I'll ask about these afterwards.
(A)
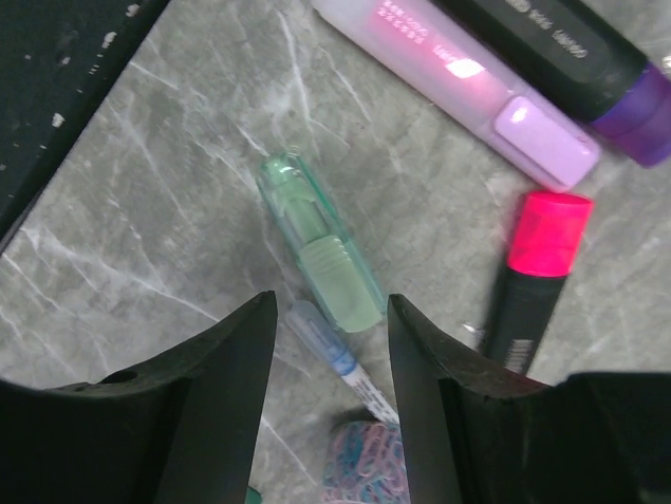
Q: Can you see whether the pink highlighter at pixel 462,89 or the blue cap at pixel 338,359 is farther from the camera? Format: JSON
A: {"result": "blue cap"}
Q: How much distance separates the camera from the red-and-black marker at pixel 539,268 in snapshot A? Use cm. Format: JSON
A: {"result_cm": 16.7}
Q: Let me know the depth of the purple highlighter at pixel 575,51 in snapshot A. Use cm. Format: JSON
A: {"result_cm": 13.4}
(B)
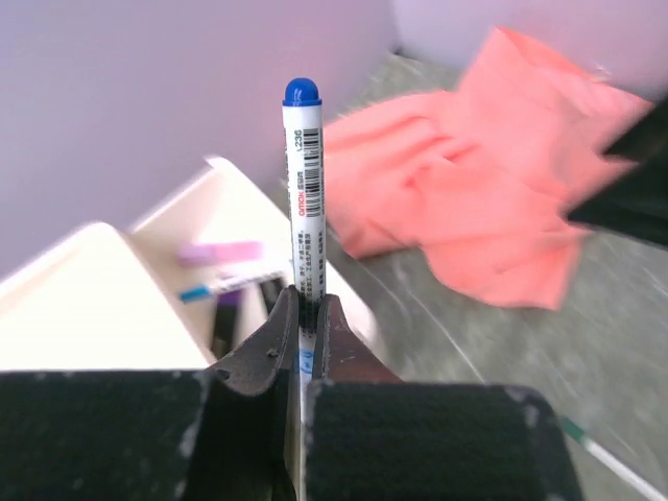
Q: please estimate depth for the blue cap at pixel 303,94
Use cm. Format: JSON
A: {"result_cm": 10.2}
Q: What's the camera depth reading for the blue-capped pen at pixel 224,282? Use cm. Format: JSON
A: {"result_cm": 40.8}
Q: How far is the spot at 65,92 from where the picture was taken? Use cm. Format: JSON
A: {"result_cm": 40.1}
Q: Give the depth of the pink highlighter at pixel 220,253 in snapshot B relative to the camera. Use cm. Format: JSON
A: {"result_cm": 44.2}
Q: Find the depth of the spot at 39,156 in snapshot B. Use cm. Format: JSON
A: {"result_cm": 40.9}
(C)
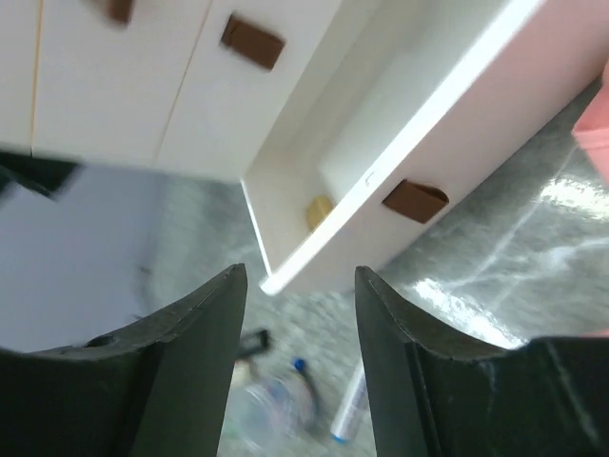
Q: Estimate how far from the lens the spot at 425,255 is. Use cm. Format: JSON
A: {"result_cm": 26.1}
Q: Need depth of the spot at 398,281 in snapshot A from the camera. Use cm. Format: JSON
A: {"result_cm": 19.1}
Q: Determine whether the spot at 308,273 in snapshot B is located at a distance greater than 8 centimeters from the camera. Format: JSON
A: {"result": true}
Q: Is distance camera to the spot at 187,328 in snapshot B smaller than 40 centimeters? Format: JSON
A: {"result": true}
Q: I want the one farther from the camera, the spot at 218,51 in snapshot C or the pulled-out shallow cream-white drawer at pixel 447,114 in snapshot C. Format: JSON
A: {"result": "spot at 218,51 in snapshot C"}
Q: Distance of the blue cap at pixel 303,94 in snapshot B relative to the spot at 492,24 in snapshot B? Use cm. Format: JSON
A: {"result_cm": 66.7}
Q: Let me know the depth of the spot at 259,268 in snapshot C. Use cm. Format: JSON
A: {"result_cm": 45.0}
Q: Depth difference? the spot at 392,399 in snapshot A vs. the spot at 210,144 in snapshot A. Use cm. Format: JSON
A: {"result_cm": 6.0}
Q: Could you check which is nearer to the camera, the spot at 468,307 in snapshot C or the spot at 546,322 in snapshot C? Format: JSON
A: {"result": "spot at 546,322 in snapshot C"}
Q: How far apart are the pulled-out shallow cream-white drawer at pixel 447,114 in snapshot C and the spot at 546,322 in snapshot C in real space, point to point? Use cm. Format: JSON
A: {"result_cm": 12.2}
